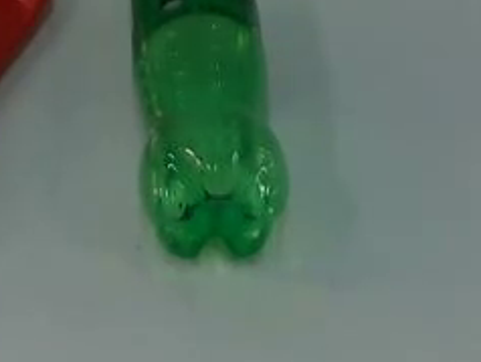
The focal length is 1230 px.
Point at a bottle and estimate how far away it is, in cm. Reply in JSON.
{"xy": [217, 185], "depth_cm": 47.8}
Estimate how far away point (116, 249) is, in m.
0.519
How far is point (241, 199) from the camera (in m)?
0.481
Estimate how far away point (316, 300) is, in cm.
49.6
